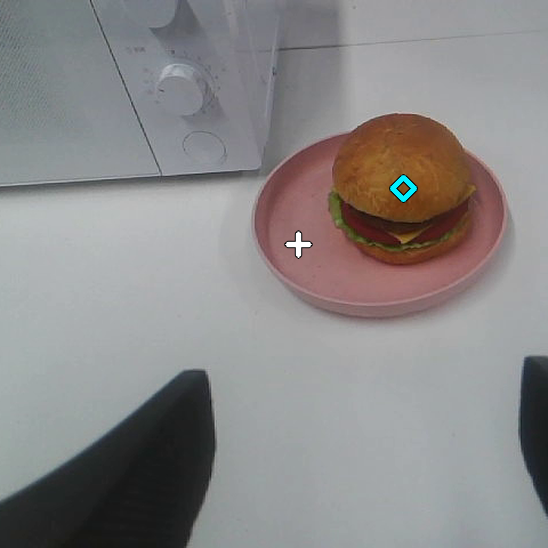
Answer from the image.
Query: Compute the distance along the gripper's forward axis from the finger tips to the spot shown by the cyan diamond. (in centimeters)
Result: 28.1
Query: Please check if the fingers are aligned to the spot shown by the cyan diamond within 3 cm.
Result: No.
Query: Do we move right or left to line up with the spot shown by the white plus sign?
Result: left
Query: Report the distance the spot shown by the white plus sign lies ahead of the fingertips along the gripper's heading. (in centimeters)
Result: 34.3
